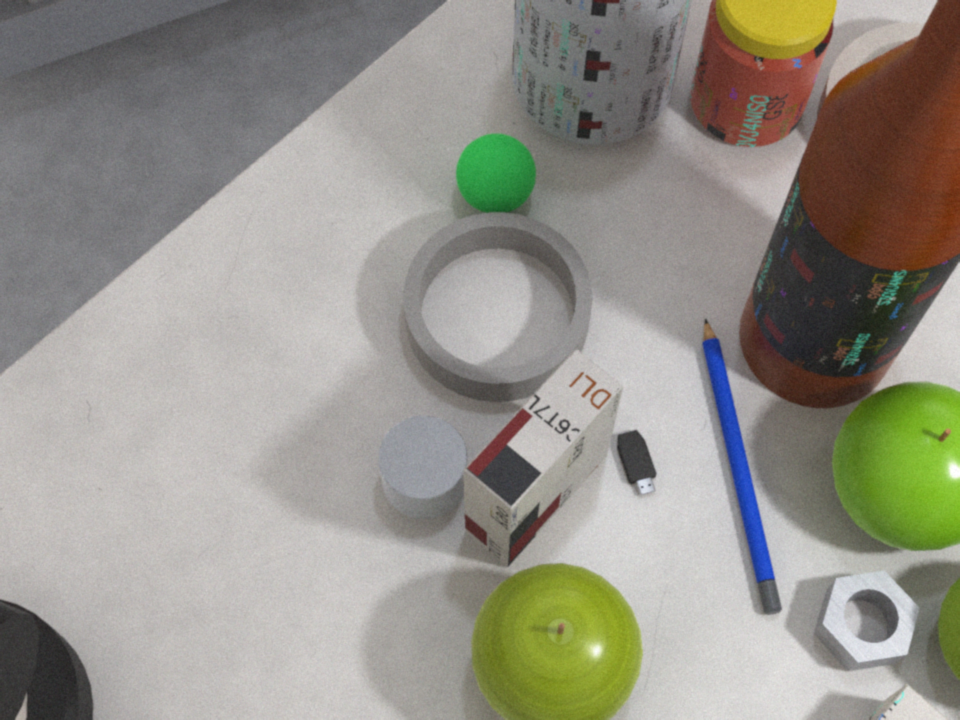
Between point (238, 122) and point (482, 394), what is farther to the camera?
point (238, 122)

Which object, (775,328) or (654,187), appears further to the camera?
(654,187)

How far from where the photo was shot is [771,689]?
675 millimetres

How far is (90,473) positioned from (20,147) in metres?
1.265

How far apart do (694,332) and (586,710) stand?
0.211 m

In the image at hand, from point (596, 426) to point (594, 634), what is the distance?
0.089 m

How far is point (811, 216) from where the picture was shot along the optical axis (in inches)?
23.51

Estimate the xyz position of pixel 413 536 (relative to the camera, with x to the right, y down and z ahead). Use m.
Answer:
(-0.031, 0.083, 0.703)

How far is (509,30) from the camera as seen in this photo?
0.814 metres

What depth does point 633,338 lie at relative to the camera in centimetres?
74.3

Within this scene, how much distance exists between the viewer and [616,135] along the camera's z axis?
77.4 cm

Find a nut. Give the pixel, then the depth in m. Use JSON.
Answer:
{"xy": [885, 601], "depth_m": 0.678}

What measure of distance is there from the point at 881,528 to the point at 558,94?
26.2cm

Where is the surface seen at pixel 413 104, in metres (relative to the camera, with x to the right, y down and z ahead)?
(-0.035, -0.136, 0.796)

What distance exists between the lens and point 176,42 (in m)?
1.938

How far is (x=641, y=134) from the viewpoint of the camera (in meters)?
0.789

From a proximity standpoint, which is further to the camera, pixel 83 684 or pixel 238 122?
pixel 238 122

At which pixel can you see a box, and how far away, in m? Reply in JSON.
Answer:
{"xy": [540, 457], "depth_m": 0.622}

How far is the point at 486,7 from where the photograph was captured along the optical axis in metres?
0.820
